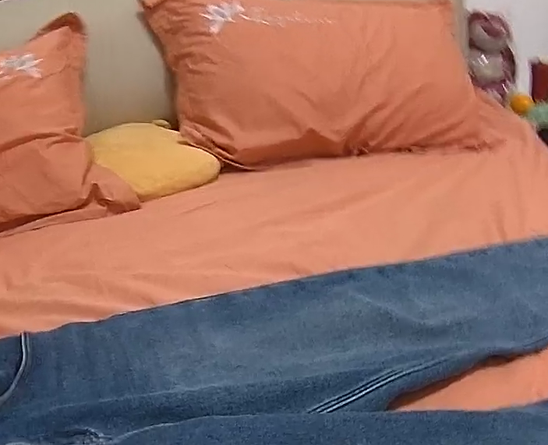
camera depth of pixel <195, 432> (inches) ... 17.8
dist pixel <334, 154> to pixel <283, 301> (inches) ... 19.5
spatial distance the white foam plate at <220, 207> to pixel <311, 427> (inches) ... Not in frame.
